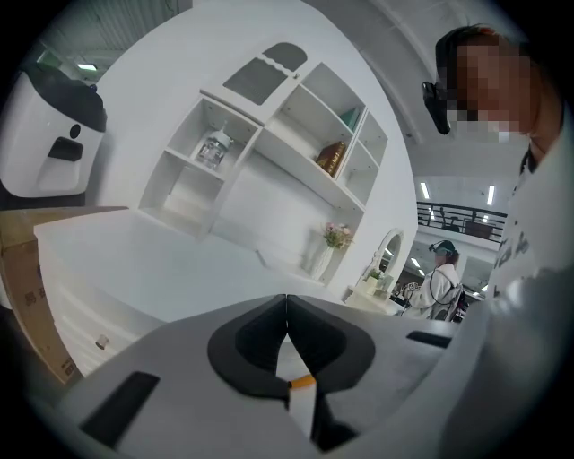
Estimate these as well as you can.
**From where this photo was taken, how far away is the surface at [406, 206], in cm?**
146.3 centimetres

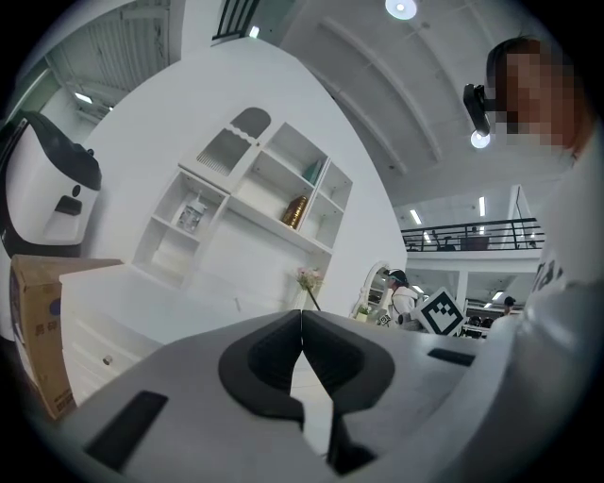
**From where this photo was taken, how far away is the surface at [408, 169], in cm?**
463.6 centimetres

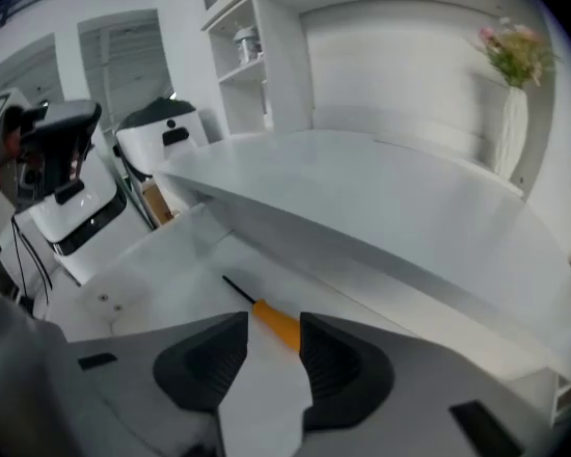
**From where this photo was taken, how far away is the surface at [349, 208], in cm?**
13.2 centimetres

